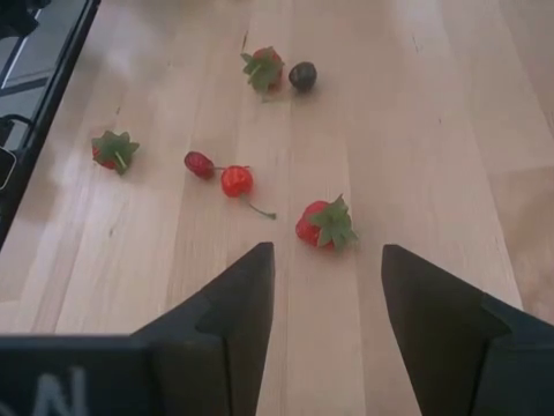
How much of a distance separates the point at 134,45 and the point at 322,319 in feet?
1.286

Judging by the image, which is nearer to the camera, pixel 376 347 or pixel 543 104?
pixel 376 347

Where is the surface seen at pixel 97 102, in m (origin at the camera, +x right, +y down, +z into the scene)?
(-0.197, -0.116, 0.418)

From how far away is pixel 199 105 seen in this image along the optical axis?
0.365 m

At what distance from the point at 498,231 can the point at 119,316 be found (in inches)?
10.64

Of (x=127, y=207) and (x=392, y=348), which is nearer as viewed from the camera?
(x=392, y=348)

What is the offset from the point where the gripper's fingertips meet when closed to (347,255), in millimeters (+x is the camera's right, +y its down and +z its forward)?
(33, 14, 142)

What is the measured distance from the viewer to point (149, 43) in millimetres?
442

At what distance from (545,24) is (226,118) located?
275 millimetres

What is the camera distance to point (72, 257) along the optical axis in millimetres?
324

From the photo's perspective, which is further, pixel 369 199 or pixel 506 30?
pixel 506 30

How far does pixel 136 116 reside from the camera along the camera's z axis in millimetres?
386

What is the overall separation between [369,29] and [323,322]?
27.0cm

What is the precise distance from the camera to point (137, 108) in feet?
1.287

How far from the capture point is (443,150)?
265mm

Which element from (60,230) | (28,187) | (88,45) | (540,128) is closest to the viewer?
(540,128)

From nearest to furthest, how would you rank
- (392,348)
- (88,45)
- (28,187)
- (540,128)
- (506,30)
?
(392,348)
(540,128)
(506,30)
(28,187)
(88,45)

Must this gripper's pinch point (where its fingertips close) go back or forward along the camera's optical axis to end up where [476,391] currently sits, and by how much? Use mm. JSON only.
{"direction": "back", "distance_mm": 48}

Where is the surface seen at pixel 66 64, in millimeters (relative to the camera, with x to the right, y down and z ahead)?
(-260, -178, 470)

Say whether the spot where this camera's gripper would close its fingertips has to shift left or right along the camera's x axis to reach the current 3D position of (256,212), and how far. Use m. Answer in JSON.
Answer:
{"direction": "left", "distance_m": 0.030}

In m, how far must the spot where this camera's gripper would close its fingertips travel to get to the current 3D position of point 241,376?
0.045

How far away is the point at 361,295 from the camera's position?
23.6 cm

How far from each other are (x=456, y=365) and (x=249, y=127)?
289mm

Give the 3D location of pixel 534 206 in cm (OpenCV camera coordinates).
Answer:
(16.4, -0.1, 22.9)

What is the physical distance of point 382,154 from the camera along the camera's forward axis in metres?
0.280

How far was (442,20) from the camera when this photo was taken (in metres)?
0.324

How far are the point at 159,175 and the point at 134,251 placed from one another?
72mm
